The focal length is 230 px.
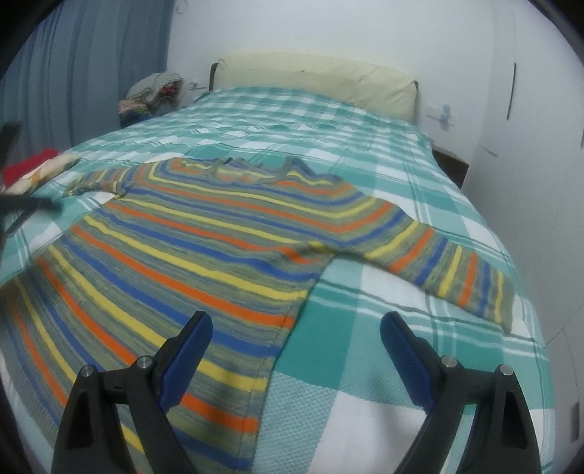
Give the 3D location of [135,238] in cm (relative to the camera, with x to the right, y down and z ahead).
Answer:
(-19.3, -0.1, 23.4)

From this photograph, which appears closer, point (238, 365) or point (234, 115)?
point (238, 365)

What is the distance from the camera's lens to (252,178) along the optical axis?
381 millimetres

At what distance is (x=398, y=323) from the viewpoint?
0.307 feet

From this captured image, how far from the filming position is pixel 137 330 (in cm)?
14.1

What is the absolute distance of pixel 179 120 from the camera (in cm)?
111.3

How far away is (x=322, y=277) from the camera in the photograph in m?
0.213

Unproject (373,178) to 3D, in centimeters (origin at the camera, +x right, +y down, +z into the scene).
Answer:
(16.4, -12.0, 43.3)

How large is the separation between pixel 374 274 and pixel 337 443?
0.165 m

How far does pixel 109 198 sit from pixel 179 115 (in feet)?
4.180

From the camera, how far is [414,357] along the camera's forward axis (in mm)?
71

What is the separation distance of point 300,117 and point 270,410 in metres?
1.330

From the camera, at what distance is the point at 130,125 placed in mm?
1515

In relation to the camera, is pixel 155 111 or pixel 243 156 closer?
pixel 243 156

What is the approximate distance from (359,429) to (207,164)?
1.580 feet

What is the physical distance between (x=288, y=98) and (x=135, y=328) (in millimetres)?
1553

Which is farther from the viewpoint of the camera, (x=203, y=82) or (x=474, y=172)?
(x=203, y=82)

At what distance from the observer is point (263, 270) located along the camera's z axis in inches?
8.26

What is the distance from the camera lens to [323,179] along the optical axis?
1.255 feet

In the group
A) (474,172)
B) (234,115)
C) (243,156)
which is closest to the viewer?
(243,156)

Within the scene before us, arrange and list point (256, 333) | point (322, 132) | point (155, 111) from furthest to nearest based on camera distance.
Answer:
point (155, 111)
point (322, 132)
point (256, 333)

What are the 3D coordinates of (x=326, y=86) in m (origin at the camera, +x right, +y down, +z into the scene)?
(0.235, -1.054, 1.336)

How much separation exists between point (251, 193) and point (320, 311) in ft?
0.719
